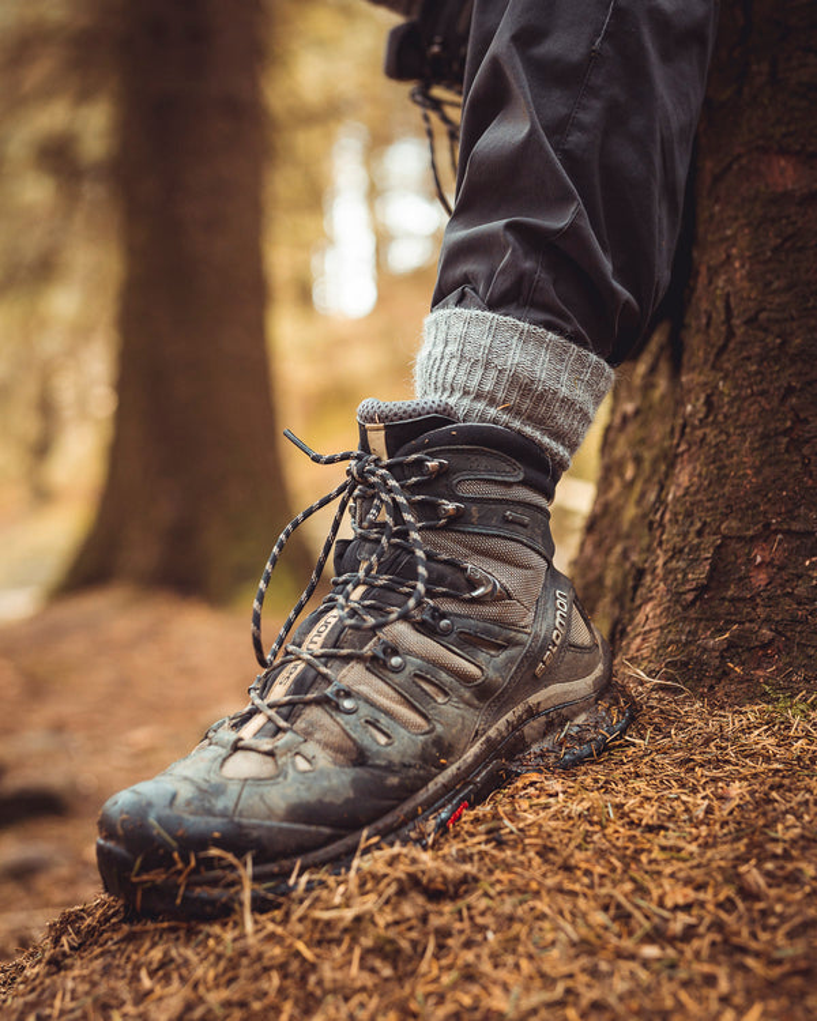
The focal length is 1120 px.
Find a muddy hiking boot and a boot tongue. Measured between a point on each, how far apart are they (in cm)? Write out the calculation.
Muddy hiking boot: at (384, 678), depth ≈ 56.8 cm
Boot tongue: at (399, 424), depth ≈ 60.8 cm
Offset across the image ≈ 13.2 cm
Depth offset = 60.8 - 56.8 = 4.0 cm
Straight-line distance = √(offset across the image² + depth offset²) = √(13.2² + 4.0²) = 13.8 cm
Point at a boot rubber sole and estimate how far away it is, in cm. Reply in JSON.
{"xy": [399, 825], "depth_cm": 54.5}
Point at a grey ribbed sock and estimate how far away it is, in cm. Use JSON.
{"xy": [512, 377], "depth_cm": 60.9}
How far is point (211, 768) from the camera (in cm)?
53.7
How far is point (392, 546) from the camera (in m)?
0.598
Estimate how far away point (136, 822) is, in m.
0.514
